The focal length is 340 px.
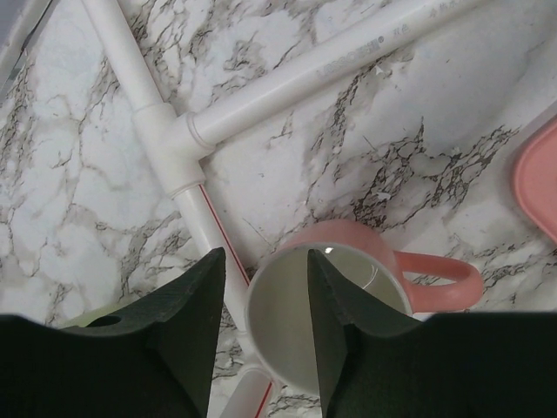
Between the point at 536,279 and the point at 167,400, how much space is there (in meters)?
0.25

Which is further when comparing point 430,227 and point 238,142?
point 238,142

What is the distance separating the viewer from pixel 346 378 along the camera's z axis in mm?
65

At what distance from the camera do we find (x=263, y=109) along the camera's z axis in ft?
0.77

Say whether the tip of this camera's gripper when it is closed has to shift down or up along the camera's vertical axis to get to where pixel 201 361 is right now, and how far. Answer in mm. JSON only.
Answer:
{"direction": "down", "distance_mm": 27}

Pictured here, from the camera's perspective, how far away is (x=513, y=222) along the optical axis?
225 millimetres

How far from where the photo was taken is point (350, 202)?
9.94 inches

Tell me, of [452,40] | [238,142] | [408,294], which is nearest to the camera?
[408,294]

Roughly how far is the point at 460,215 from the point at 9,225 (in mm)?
428

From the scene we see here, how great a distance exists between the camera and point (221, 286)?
0.457 ft

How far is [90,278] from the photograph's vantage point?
0.34m

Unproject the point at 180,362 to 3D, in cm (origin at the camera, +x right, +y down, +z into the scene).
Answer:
(-2.5, 3.7, 8.4)

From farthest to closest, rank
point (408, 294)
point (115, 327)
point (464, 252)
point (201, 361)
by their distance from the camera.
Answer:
point (464, 252)
point (408, 294)
point (201, 361)
point (115, 327)

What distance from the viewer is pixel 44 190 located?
0.33 metres

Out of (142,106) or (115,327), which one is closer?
(115,327)

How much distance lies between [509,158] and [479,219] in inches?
1.72

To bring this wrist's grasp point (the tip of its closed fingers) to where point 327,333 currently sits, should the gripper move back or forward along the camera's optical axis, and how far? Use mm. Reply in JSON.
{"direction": "back", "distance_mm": 61}

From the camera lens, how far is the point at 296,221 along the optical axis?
267 millimetres

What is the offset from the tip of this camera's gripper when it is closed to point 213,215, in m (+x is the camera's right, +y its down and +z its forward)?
(-0.045, -0.017, 0.114)

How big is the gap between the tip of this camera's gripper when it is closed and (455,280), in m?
0.10

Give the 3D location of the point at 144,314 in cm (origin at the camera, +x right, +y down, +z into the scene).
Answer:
(-3.2, 2.3, 7.9)

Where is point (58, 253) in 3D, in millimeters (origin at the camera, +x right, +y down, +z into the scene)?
(-226, 41, 343)

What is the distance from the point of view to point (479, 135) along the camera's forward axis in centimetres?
22.1

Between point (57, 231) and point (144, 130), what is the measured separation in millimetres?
170

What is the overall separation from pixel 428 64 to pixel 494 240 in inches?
4.96

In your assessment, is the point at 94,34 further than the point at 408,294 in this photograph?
Yes

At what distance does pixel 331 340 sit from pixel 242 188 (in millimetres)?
204
